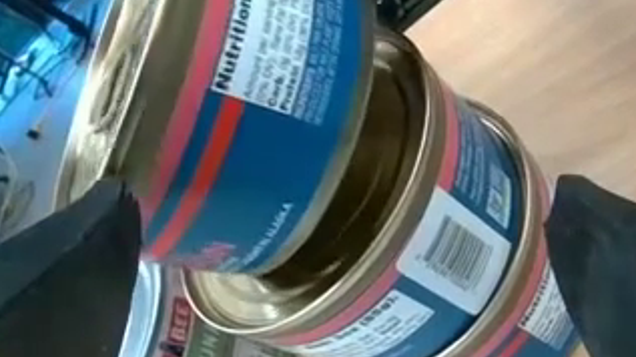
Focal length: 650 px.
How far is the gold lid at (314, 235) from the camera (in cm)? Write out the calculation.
Actual size ~ 7.0 cm
Endpoints: (237, 332), (431, 92)
Apparent size = sqrt((431 - 237)**2 + (332 - 92)**2) = 309 px
Distance from the camera = focal length * actual size / apparent size = 650 * 7.0 / 309 = 14.7 cm
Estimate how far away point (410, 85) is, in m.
0.146
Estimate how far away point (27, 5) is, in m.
4.113
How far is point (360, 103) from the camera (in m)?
0.129
